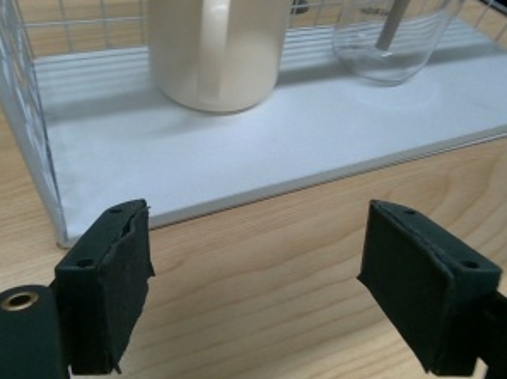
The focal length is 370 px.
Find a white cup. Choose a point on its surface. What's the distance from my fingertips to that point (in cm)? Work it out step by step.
Where the fingertips would meet: at (251, 229), depth ≈ 11.4 cm
White cup: at (215, 38), depth ≈ 16.2 cm
Ahead = object depth - fingertip depth = 16.2 - 11.4 = 4.8 cm
Right of the fingertips ≈ -1.2 cm
Down from the fingertips ≈ -8.0 cm
Distance = sqrt(ahead^2 + right^2 + down^2) = sqrt(4.8^2 + (-1.2)^2 + (-8.0)^2) = 9.4 cm
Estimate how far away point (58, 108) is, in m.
0.221
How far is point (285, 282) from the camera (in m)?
0.183
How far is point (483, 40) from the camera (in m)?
0.341
